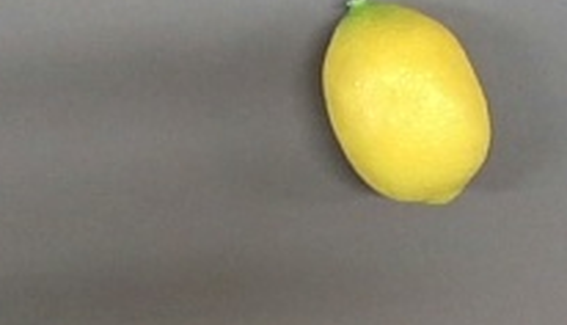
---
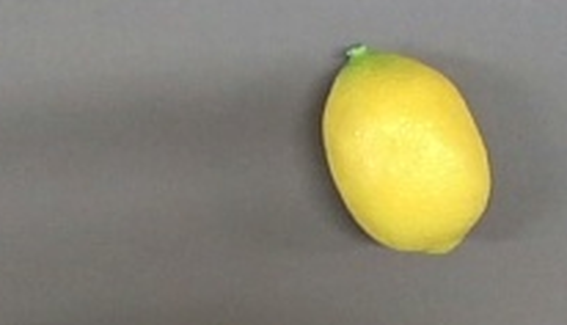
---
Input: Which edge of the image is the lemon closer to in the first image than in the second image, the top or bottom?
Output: Top
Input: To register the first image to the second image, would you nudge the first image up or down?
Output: Down
